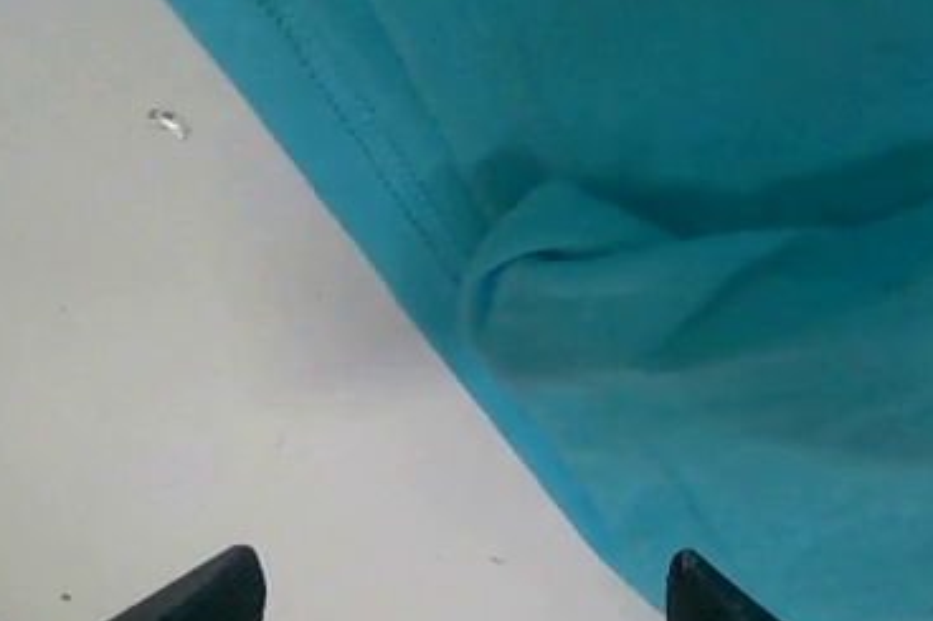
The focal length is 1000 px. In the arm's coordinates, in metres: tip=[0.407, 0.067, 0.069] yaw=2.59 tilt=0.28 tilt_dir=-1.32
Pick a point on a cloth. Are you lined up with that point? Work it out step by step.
Cloth: at (837, 188)
Where the gripper would land: (521, 373)
Error right in the image ≈ 0.050 m
Error up in the image ≈ 0.039 m
Image right, in the arm's axes = (cos(yaw), sin(yaw)) = (cos(2.59), sin(2.59)) = (-0.852, 0.524)
Image up, in the arm's axes = (-sin(yaw), cos(yaw)) = (-0.524, -0.852)
Move = error right × image right + error up × image up = 0.050 × (-0.852, 0.524) + 0.039 × (-0.524, -0.852) = (-0.063, -0.007) m
Goal = tip + move = (0.407, 0.067) + (-0.063, -0.007) = (0.344, 0.060) m
Distance to move = √((-0.063)² + (-0.007)²) = 0.063 m
Lined up (within 0.02 m)? 0.063 ≥ 0.02, so no
